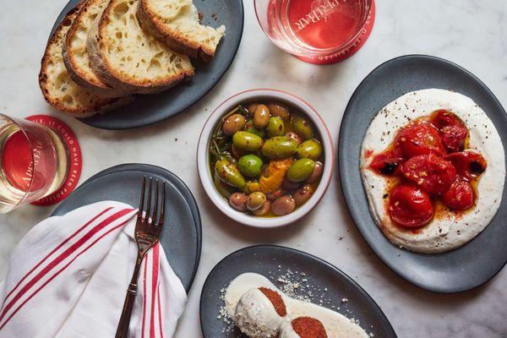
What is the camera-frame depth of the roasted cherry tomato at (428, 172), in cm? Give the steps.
Edges: (406, 161), (450, 186)
Actual span parallel to the image plane ≈ 4.9 cm
Span in the image = √((450 - 406)² + (186 - 161)²) = 51 px
Focal length ≈ 610 px
Distance from the camera = focal length × actual span / span in the image = 610 × 4.9 / 51 = 58.6 cm
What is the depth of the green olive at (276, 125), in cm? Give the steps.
Edges: (275, 116), (275, 136)
Actual span parallel to the image plane ≈ 2.0 cm
Span in the image = 136 - 116 = 20 px
Distance from the camera = focal length × actual span / span in the image = 610 × 2.0 / 20 = 61.0 cm
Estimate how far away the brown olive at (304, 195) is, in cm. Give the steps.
Edges: (294, 200), (313, 186)
Actual span parallel to the image plane ≈ 2.3 cm
Span in the image = √((313 - 294)² + (200 - 186)²) = 24 px
Distance from the camera = focal length × actual span / span in the image = 610 × 2.3 / 24 = 58.5 cm
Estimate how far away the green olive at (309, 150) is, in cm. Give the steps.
Edges: (296, 151), (322, 151)
Actual span parallel to the image plane ≈ 2.5 cm
Span in the image = 322 - 296 = 26 px
Distance from the camera = focal length × actual span / span in the image = 610 × 2.5 / 26 = 58.7 cm
